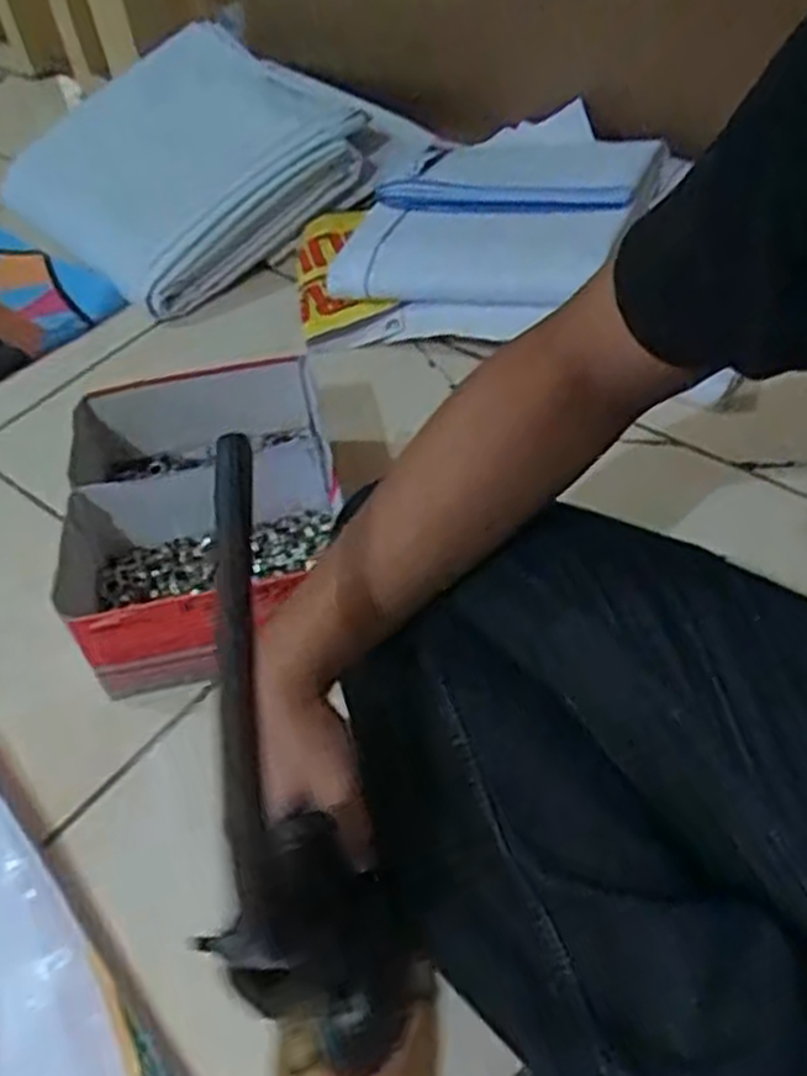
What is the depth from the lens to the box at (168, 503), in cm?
76.5
